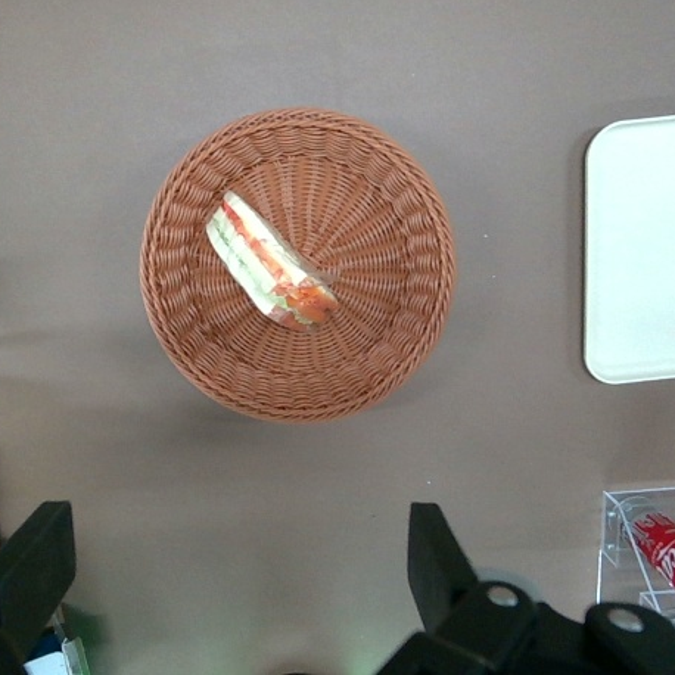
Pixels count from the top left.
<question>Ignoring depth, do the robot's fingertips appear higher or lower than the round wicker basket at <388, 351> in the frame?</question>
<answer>Lower.</answer>
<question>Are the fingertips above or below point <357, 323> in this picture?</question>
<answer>Below.</answer>
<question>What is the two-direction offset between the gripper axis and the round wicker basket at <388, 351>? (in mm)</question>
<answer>114 millimeters to the right, 38 millimeters down.</answer>
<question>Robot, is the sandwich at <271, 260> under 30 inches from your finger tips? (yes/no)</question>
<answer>Yes.</answer>
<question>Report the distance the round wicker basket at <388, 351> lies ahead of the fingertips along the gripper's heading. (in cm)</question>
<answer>40.5 centimeters.</answer>
